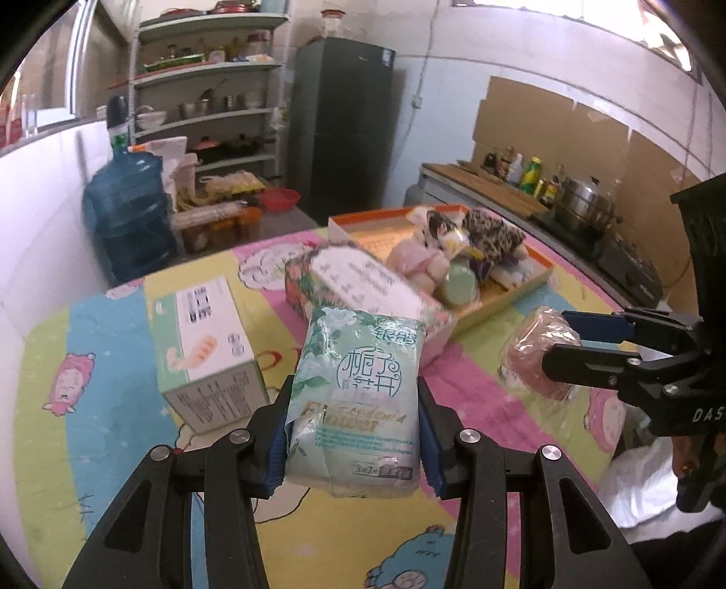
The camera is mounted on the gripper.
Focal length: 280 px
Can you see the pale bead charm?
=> no
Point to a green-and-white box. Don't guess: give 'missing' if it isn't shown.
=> 204,345
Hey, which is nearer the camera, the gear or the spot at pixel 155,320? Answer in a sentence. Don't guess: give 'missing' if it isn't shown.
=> missing
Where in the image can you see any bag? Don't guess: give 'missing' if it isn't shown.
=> 540,354
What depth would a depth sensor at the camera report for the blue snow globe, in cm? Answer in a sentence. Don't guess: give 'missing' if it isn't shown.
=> missing
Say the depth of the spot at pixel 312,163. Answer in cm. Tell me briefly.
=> Approximately 170.6 cm.
